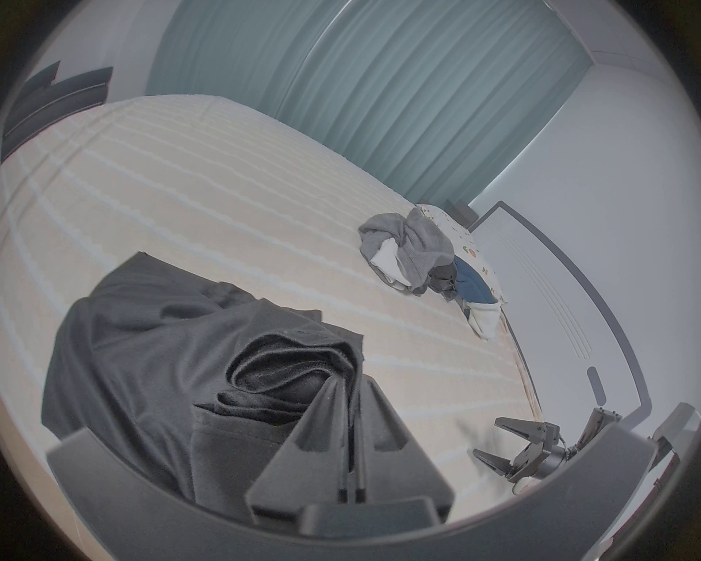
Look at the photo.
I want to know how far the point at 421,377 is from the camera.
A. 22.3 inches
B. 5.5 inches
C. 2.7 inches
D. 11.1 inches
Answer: D.
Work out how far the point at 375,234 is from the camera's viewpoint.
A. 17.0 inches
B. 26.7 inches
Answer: A.
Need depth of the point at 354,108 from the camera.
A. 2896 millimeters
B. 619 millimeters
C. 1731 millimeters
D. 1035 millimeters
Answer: D.
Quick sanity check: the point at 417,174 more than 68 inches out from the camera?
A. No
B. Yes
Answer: A.
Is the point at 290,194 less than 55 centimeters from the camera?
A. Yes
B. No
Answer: A.
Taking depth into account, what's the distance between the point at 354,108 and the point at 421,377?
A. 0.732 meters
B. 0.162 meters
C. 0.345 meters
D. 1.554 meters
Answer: D.
